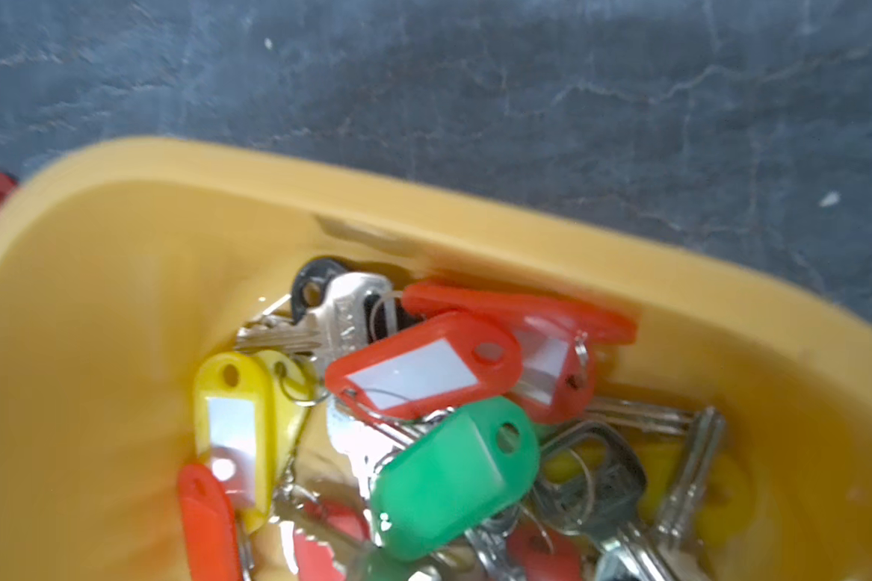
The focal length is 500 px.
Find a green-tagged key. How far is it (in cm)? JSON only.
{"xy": [465, 470], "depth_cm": 11.1}
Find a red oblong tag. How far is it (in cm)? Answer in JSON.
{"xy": [450, 361], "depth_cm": 10.3}
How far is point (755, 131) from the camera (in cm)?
10.4
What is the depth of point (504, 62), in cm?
11.8
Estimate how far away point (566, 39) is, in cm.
11.3
